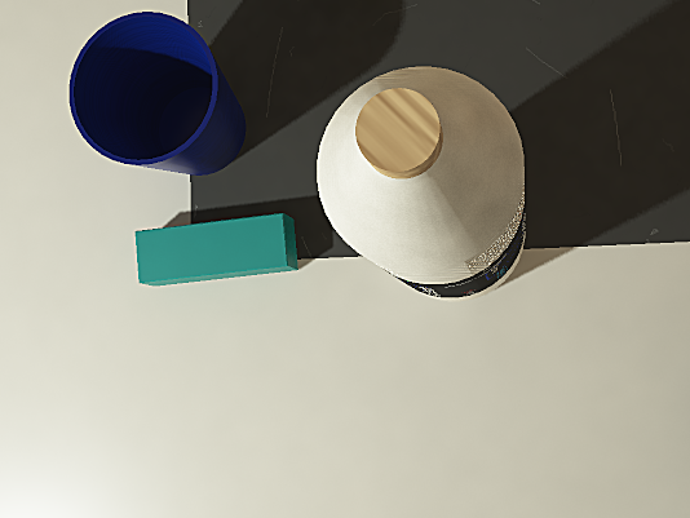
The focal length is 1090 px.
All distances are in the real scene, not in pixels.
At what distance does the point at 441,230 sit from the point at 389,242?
0.02 metres

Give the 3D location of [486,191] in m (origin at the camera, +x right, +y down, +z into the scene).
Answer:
(0.056, -0.027, 0.436)

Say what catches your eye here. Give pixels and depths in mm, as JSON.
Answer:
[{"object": "block", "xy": [216, 249], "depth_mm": 684}, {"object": "bottle", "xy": [427, 181], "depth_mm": 410}, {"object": "cup", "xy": [155, 97], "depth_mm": 710}]

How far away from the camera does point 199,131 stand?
60.7 cm

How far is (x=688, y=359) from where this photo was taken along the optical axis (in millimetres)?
663

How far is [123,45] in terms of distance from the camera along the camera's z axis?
2.111 ft

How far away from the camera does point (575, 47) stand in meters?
0.69

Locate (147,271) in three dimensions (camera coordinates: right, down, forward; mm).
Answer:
(-125, 8, 690)

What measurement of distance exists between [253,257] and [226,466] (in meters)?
0.14

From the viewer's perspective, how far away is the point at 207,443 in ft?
2.32

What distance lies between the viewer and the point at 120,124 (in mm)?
672

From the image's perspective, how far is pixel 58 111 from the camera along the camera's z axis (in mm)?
744

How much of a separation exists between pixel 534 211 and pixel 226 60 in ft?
0.74

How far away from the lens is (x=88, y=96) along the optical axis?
2.090 feet

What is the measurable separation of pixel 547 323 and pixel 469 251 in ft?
0.79
